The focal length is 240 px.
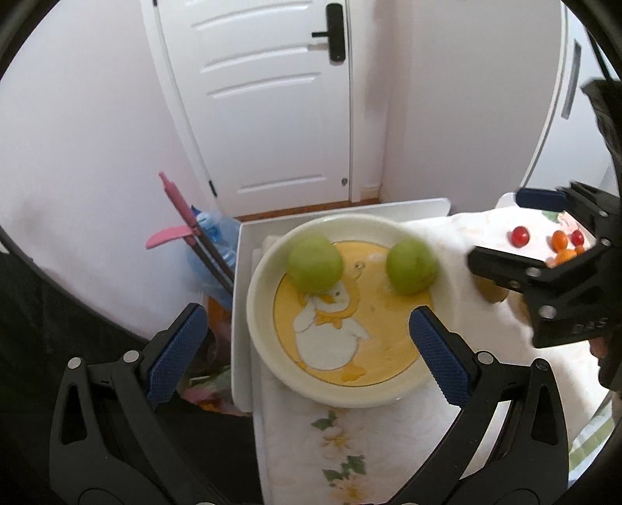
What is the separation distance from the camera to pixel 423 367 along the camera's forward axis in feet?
0.526

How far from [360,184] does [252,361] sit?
125.1 centimetres

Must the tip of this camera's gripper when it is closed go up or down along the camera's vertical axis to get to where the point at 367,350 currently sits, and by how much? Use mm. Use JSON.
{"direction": "down", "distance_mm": 67}

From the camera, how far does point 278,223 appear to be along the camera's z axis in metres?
0.268

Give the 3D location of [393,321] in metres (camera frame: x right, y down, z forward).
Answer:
(0.080, 0.081, 0.210)

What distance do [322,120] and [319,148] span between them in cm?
15.3

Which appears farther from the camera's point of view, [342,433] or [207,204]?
[207,204]

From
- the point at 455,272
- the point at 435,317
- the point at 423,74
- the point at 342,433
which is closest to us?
the point at 435,317

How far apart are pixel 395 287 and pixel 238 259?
6.23 inches

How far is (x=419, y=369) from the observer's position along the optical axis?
0.162 m

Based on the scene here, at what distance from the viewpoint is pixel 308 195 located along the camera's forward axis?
4.396 feet

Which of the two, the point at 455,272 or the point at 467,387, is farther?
the point at 455,272

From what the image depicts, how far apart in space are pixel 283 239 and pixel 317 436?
0.641 feet

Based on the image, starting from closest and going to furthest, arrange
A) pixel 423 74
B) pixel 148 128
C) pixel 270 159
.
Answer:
pixel 423 74, pixel 148 128, pixel 270 159

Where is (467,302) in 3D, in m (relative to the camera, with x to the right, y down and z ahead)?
(0.173, 0.071, 0.215)

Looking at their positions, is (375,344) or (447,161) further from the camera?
(447,161)

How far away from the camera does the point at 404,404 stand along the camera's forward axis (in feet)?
0.528

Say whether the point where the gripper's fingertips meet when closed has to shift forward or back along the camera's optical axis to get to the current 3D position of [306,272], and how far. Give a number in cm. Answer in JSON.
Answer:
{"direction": "forward", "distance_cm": 7.4}

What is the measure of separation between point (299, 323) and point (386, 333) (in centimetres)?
8.3

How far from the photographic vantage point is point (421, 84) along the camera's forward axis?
2.121 feet

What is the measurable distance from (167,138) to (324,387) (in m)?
1.060

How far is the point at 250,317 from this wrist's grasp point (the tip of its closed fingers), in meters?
0.087

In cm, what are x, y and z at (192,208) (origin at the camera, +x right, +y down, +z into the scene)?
(-56.0, -14.2, 104.3)

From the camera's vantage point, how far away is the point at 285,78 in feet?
2.721

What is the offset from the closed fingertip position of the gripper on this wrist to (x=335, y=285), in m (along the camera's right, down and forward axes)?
(0.027, 0.014, 0.111)

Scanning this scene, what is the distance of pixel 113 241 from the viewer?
500 millimetres

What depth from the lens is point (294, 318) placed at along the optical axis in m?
0.220
